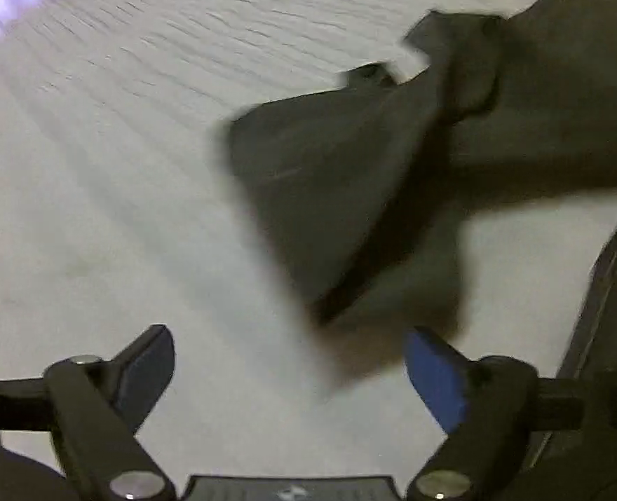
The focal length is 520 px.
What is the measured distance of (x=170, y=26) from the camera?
635 mm

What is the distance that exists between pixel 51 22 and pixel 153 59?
0.433 m

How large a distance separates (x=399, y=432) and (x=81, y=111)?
0.487 m

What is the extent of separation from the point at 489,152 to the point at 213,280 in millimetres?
177

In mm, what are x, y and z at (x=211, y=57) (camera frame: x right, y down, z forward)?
(-104, -206, 536)

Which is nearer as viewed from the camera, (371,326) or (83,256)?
(371,326)

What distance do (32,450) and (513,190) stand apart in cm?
30.1

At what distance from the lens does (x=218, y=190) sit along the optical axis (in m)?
0.378

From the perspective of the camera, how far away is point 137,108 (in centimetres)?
49.8

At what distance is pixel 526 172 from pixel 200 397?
8.46 inches

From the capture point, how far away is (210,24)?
1.978ft

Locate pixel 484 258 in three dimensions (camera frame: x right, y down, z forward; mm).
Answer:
(90, 4, 264)

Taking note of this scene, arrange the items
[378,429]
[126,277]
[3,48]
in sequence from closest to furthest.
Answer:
[378,429]
[126,277]
[3,48]

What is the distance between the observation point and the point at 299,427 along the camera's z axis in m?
0.234

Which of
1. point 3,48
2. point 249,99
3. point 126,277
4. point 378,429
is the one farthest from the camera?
point 3,48

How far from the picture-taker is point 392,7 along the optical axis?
51.9cm

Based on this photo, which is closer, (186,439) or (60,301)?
(186,439)

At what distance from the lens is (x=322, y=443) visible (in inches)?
8.87

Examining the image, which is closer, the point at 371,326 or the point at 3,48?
the point at 371,326

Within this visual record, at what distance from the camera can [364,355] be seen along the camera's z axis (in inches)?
9.82

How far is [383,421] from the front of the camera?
0.225m

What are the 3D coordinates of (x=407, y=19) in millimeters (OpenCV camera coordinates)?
(101, -230, 491)

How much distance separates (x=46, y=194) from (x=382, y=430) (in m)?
0.371
